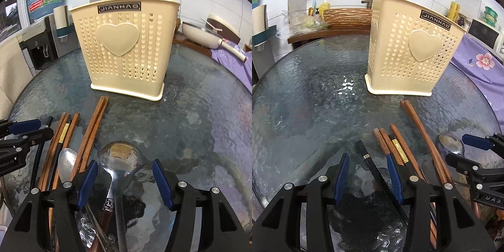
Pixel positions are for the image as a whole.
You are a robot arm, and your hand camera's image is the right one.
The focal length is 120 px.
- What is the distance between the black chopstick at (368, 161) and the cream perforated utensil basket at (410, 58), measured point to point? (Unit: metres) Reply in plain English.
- Straight-line distance, the black chopstick at (368, 161) to the cream perforated utensil basket at (410, 58): 0.150 m.
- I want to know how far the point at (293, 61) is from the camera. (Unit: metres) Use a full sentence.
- The depth of the point at (293, 61) is 0.232 m.
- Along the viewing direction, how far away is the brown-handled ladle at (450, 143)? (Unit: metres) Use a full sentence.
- The brown-handled ladle at (450, 143) has a depth from the camera of 0.153 m.
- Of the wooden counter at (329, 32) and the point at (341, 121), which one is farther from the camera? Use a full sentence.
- Between the point at (341, 121) and the wooden counter at (329, 32), the one lying at greater depth is the wooden counter at (329, 32).
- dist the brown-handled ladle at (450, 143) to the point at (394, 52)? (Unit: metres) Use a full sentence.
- The brown-handled ladle at (450, 143) and the point at (394, 52) are 0.151 m apart.
